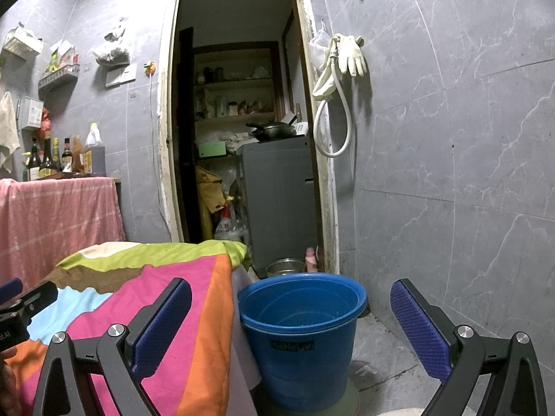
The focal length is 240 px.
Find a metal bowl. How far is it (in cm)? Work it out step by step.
Position in the image: (285, 266)
Endpoints: (266, 269), (304, 263)
Span in pixels = √((304 - 266)² + (269 - 263)²) = 38 px
Actual span ≈ 22.2 cm
Distance from the camera = focal length × actual span / span in pixels = 240 × 22.2 / 38 = 140.2 cm
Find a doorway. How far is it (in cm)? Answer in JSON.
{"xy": [241, 25], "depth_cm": 170.9}
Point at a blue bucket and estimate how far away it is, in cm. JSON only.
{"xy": [300, 320], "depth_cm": 58.4}
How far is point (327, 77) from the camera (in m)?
0.88
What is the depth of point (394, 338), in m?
0.80
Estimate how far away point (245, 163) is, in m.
1.33
